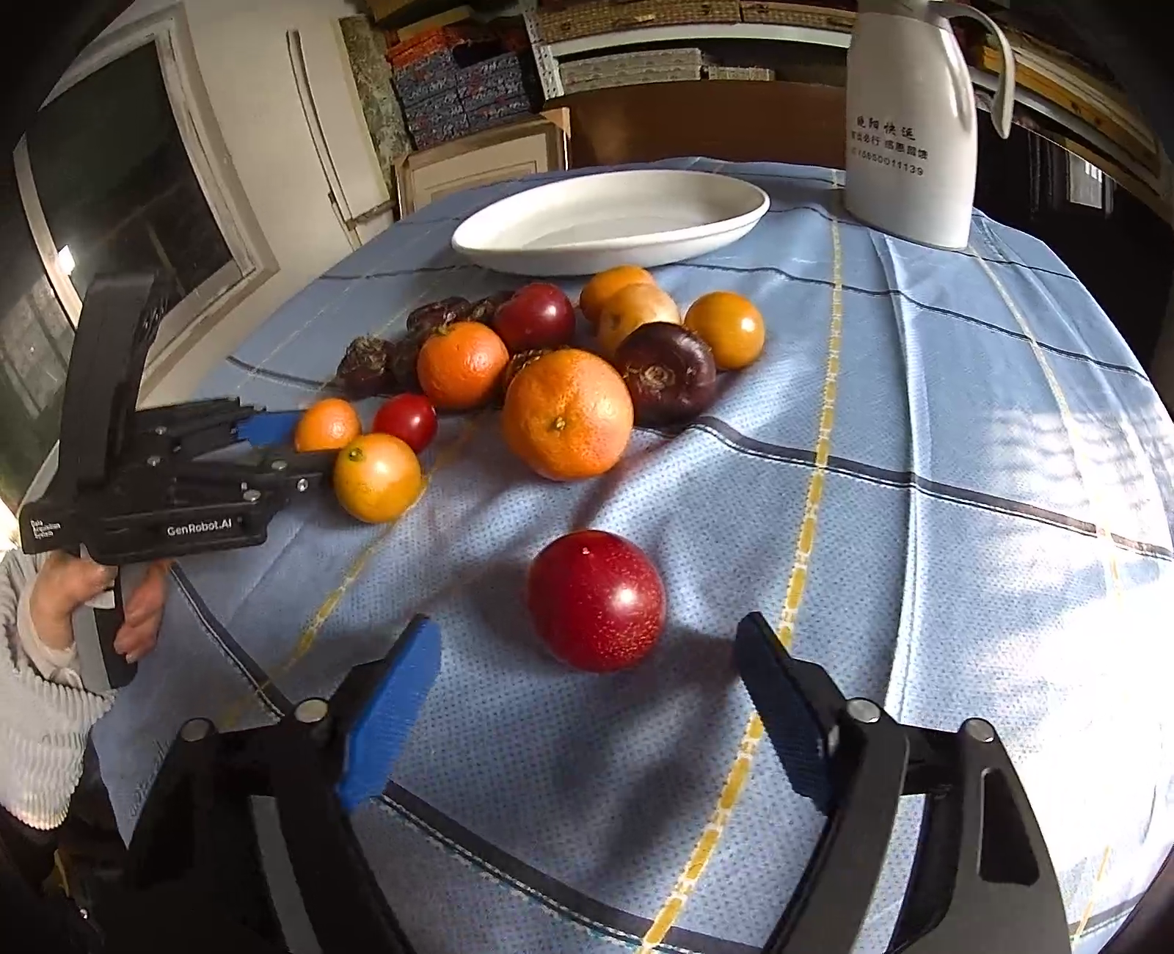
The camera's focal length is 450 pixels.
To fit around the orange at pixel (569, 405), the fingers should spread 4.6 centimetres.
Along the camera's viewing axis, the white plate is 34.5 centimetres out.
The vector from the orange at pixel (569, 405) to the white plate at pixel (642, 216) has a length of 30.3 centimetres.
The camera depth at the orange at pixel (569, 405) is 14.5 centimetres.
From where the picture was taken, the dark brown fruit at pixel (666, 365) is about 16.5 centimetres away.
